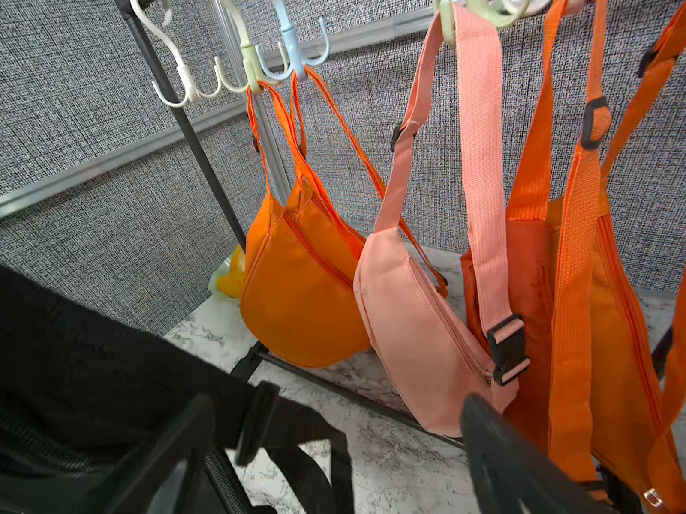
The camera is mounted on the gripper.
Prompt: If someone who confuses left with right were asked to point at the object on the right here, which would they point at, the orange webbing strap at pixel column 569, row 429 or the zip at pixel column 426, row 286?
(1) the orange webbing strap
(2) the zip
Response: 2

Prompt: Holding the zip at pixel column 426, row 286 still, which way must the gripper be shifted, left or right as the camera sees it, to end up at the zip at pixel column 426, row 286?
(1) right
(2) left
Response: 1

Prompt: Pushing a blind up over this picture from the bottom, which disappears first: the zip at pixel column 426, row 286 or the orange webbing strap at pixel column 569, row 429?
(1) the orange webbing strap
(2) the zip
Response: 1

